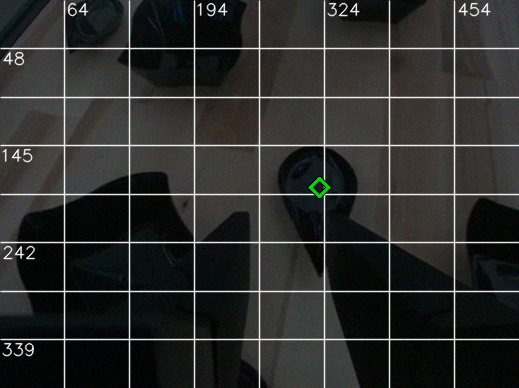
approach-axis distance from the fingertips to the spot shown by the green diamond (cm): 15.1
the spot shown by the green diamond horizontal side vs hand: right
